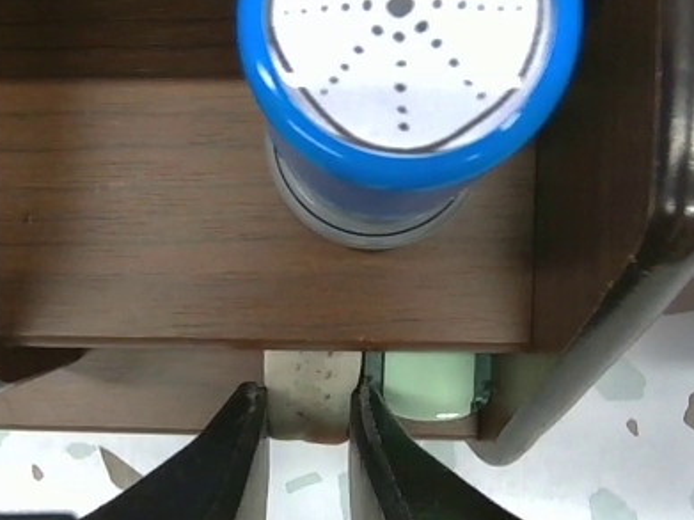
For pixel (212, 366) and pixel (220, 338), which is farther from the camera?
pixel (212, 366)
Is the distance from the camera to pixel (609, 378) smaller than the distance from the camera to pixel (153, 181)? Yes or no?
no
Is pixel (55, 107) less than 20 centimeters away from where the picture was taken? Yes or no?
yes
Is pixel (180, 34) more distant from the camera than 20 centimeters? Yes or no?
no
